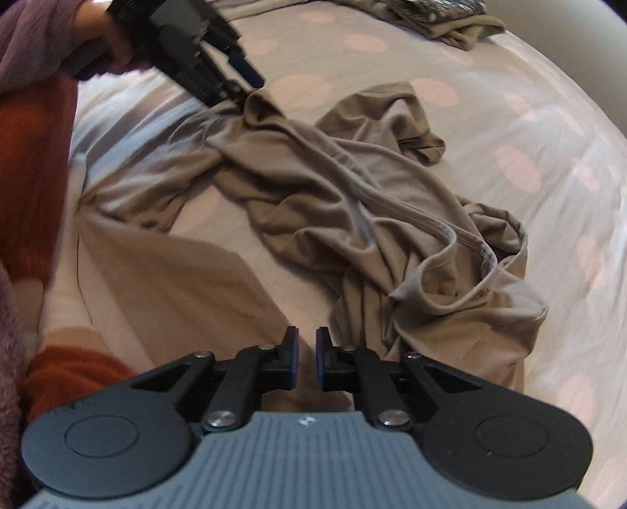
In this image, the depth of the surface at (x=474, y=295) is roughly 15.1 cm.
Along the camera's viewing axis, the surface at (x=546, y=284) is 21.2 cm out.
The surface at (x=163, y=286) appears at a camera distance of 20.2 cm.
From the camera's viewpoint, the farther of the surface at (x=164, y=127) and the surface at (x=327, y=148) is the surface at (x=164, y=127).
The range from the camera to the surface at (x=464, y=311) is 15.2 cm.
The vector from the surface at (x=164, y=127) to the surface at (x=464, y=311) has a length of 32.7 cm.
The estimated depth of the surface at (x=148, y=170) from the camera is 24.3 cm.
